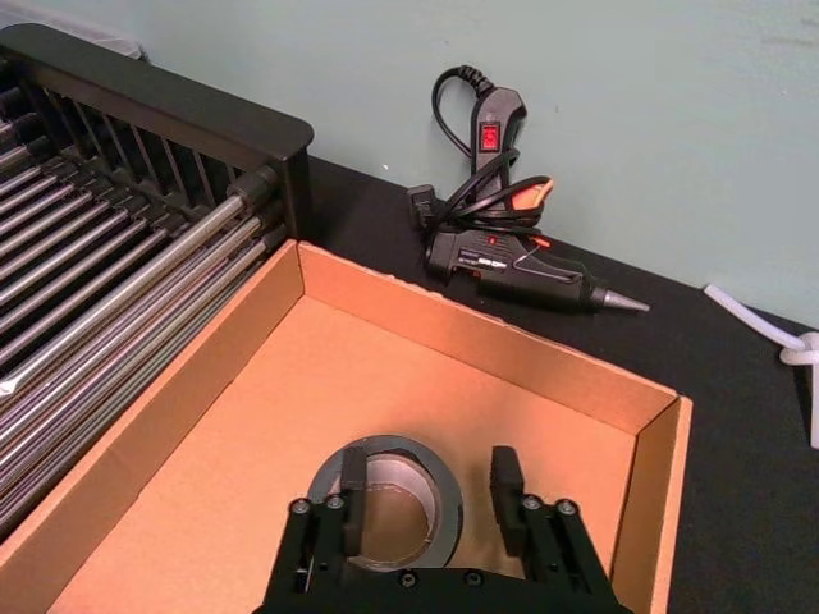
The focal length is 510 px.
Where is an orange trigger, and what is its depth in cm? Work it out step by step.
Position in the image: (530, 196)
Edges: (513, 206), (552, 188)
Span in pixels = √((552 - 513)² + (206 - 188)²) = 43 px
True span ≈ 2.3 cm
Distance from the camera = focal length · true span / span in pixels = 510 · 2.3 / 43 = 27.3 cm
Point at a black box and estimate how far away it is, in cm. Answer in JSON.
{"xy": [181, 101], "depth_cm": 24.8}
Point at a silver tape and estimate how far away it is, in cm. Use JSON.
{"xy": [385, 511], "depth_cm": 21.3}
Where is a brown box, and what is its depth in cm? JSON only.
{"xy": [461, 335], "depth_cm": 24.9}
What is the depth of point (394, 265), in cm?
30.8
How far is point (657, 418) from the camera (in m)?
0.223
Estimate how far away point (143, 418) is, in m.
0.198
